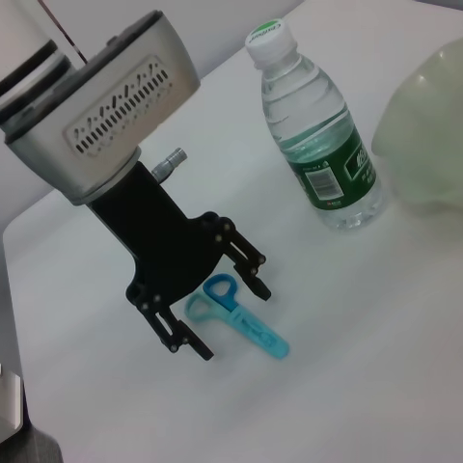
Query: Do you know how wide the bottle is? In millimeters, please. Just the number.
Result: 58
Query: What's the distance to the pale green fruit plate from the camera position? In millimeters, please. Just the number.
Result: 489
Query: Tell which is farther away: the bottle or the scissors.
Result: scissors
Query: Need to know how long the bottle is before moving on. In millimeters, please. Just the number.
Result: 178
